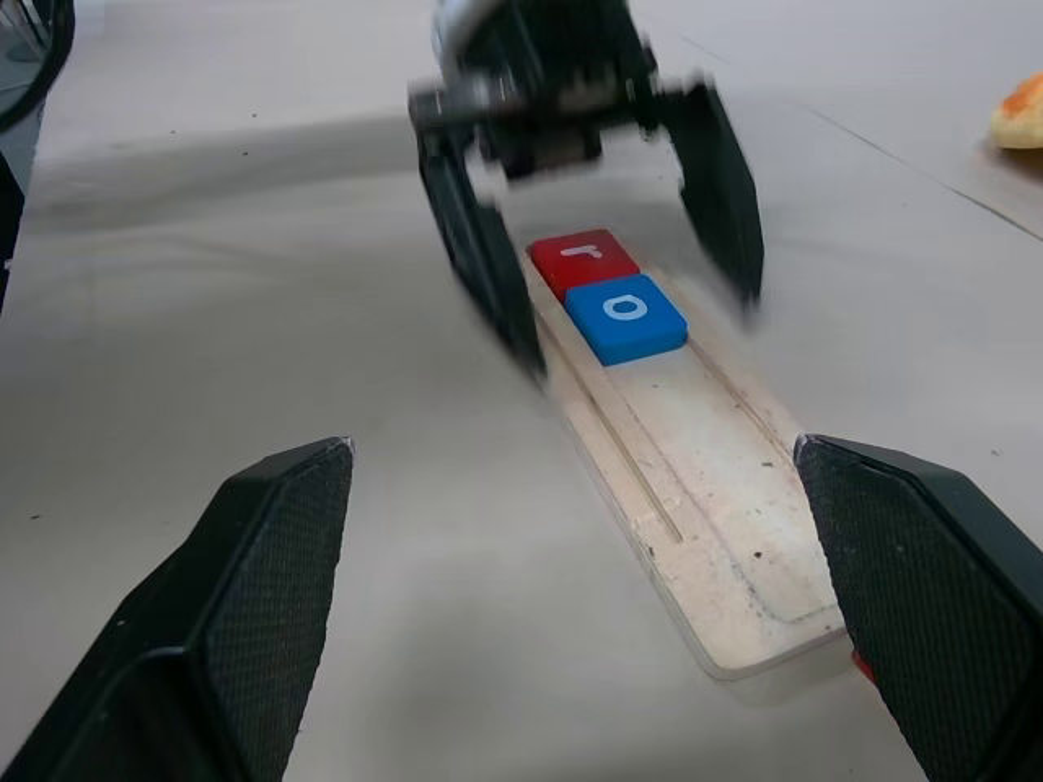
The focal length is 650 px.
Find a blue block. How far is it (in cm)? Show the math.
Pixel: (624, 316)
Opposite edges: (580, 329), (673, 306)
Apparent size = sqrt((673 - 580)**2 + (329 - 306)**2) = 96 px
True size ~ 3.2 cm
Depth = focal length * true size / apparent size = 650 * 3.2 / 96 = 21.7 cm
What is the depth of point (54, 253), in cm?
25.2
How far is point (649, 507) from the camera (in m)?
0.16
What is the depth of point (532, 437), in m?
0.18
